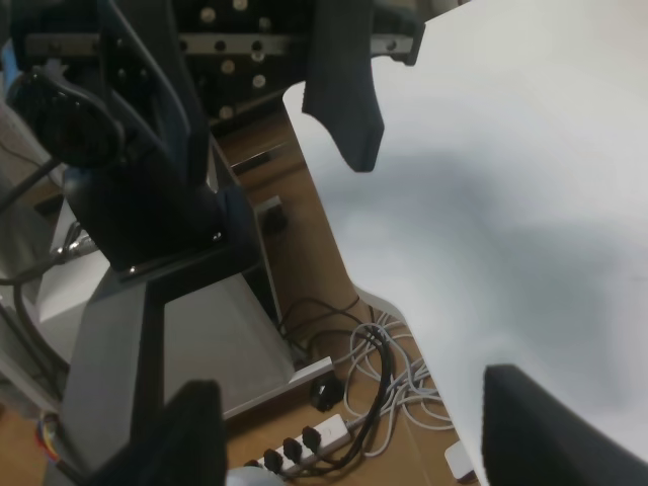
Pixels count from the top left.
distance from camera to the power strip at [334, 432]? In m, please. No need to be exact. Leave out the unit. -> 0.09
